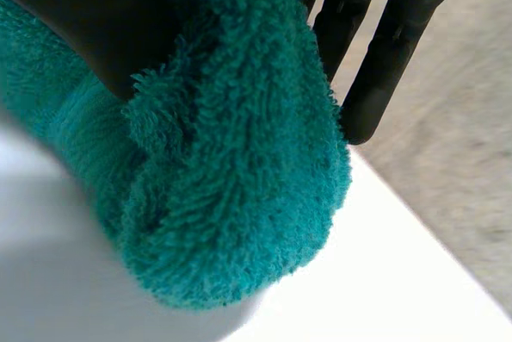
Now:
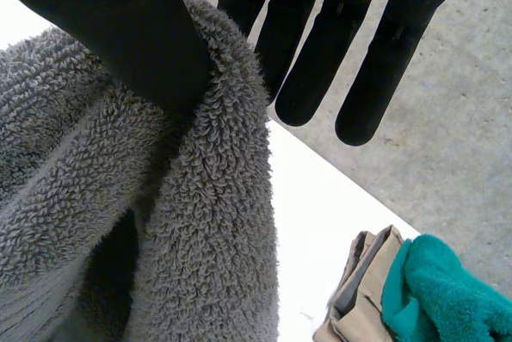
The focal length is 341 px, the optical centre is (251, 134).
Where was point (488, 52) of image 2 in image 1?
out of view
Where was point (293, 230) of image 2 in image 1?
out of view
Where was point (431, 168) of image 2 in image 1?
out of view
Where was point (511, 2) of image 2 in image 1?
out of view
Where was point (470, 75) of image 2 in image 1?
out of view
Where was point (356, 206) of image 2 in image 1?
out of view
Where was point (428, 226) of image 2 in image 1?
out of view
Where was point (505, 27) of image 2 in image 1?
out of view
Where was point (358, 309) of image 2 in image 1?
out of view
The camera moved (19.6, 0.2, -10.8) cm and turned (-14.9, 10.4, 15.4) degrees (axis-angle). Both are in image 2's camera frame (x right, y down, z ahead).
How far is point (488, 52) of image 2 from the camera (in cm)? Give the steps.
Same point in image 1: out of view, so can't triangulate
Depth by eye ≈ 54.6 cm
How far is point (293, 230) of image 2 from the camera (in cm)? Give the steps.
Same point in image 1: out of view, so can't triangulate
Depth by eye ≈ 43.2 cm
